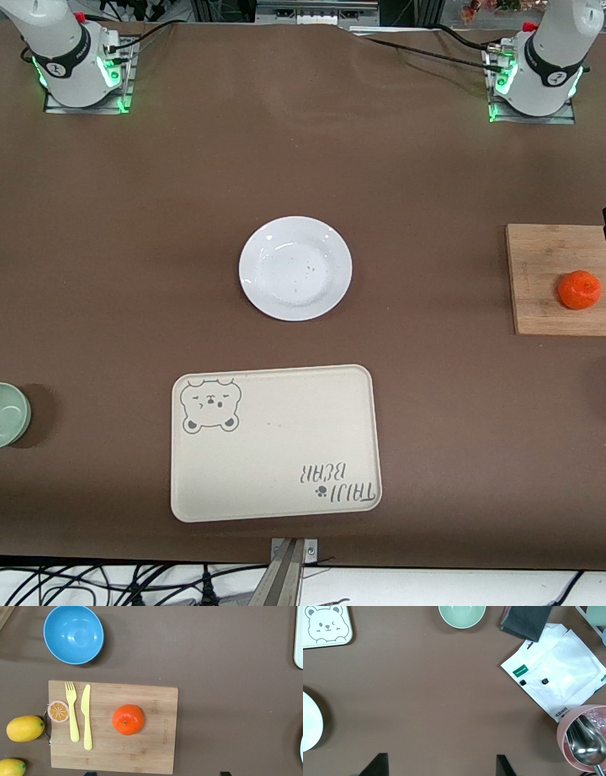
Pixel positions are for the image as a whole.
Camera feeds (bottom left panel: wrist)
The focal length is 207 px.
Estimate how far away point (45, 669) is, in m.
0.529
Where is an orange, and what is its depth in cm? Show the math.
Pixel: (128, 719)
Opposite edges: (112, 719), (144, 719)
Span in pixels = 144 − 112 = 32 px
Real span ≈ 7.5 cm
Distance from the camera = focal length × real span / span in pixels = 207 × 7.5 / 32 = 48.5 cm
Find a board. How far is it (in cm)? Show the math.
Pixel: (153, 745)
Opposite edges: (51, 723), (175, 731)
Span in pixels = √((175 − 51)² + (731 − 723)²) = 124 px
Real span ≈ 32.8 cm
Distance from the camera = focal length × real span / span in pixels = 207 × 32.8 / 124 = 54.8 cm
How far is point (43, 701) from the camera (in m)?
0.542
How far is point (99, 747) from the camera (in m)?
0.550
